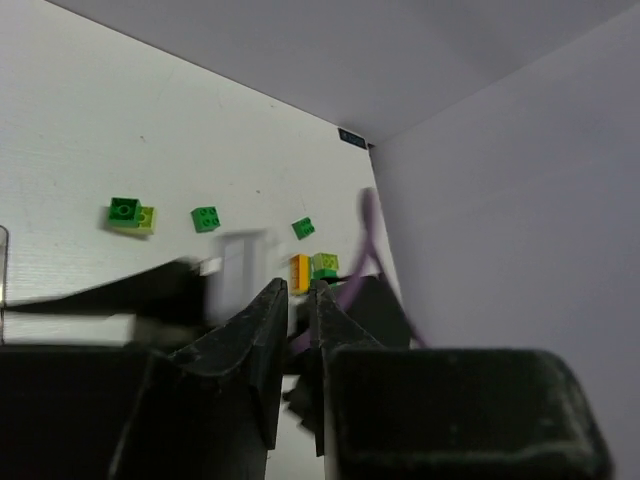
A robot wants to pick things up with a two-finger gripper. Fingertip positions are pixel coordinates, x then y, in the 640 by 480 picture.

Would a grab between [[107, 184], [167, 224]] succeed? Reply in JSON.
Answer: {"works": false, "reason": "slips"}

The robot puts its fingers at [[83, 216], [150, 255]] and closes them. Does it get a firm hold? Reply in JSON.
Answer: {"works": false, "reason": "slips"}

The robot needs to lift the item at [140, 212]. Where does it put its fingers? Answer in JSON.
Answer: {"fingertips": [[128, 195], [128, 243]]}

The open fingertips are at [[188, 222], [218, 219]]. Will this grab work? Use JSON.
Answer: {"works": true}

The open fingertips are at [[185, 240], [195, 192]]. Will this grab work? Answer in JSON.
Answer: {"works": false, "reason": "slips"}

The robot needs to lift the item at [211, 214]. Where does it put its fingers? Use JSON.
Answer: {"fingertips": [[202, 246], [208, 197]]}

